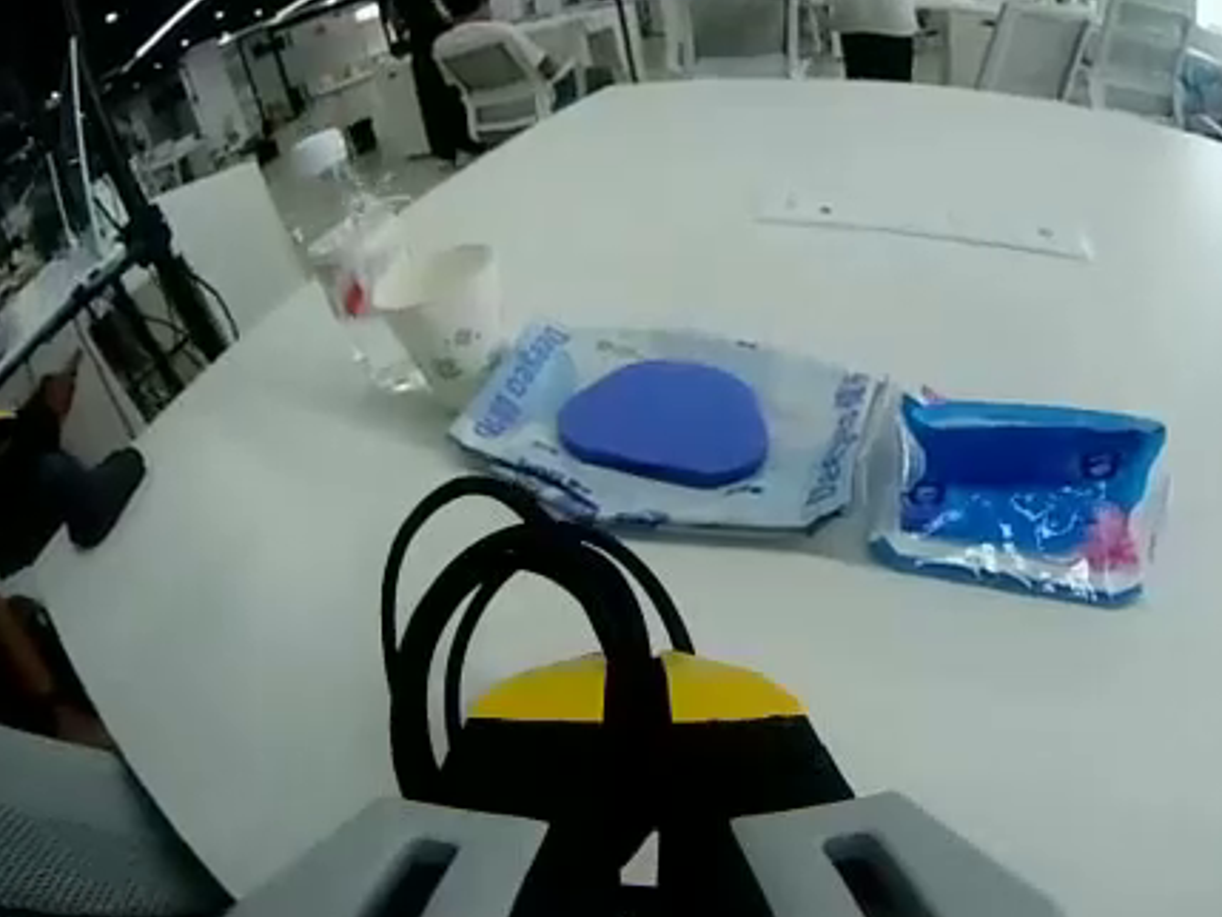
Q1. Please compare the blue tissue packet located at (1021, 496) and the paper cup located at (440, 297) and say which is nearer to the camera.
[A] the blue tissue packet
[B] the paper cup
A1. [A]

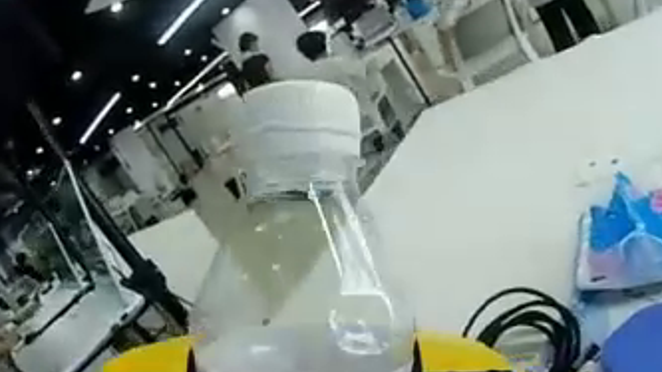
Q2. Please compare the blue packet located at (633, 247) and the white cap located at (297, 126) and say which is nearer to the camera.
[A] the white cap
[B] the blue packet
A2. [A]

